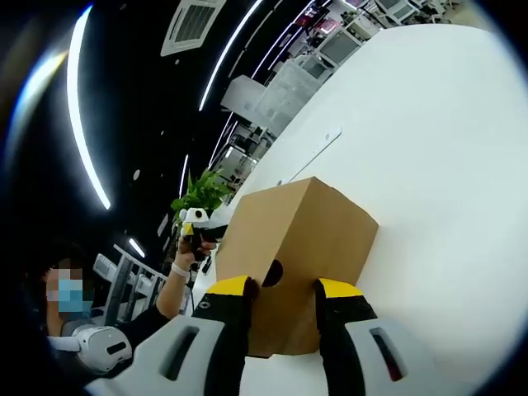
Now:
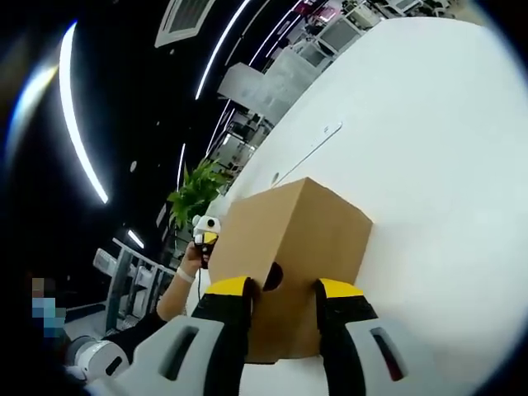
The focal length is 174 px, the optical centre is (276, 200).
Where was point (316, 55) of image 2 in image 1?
[317, 68]
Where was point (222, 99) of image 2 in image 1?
[225, 111]
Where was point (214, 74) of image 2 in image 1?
[218, 86]
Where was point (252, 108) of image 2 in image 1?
[254, 121]
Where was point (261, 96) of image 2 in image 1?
[264, 109]
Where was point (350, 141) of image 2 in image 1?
[350, 145]
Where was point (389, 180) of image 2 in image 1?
[389, 176]
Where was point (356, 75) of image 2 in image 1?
[356, 84]
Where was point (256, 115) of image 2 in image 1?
[258, 128]
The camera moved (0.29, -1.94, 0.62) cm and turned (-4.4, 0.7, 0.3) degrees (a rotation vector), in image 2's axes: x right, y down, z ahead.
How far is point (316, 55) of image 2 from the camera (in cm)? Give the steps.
Match in image 1: (317, 68)
Lens distortion: too large to triangulate
Depth: about 180.9 cm
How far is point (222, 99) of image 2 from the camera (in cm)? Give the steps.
Match in image 1: (225, 111)
Lens distortion: too large to triangulate
Depth: about 466.8 cm
